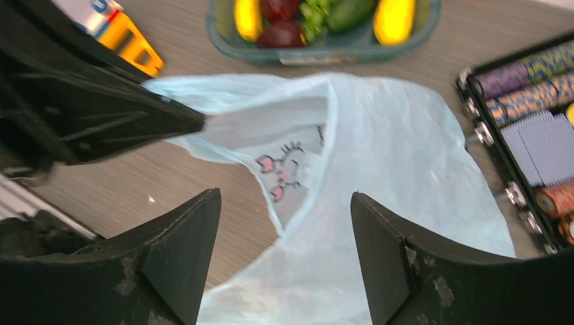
At what distance from the camera does the spot at pixel (274, 56) appear?
Answer: Roughly 45.6 centimeters.
Can you tell me whether the spot at pixel (553, 75) or the spot at pixel (141, 247) is closer to the camera?
Answer: The spot at pixel (141, 247).
Tell me the distance from the viewpoint to the spot at pixel (82, 130).
Answer: Roughly 17.0 centimeters.
How much farther from the camera is the spot at pixel (493, 48) than the spot at pixel (475, 163)?
Answer: Roughly 7.1 centimeters.
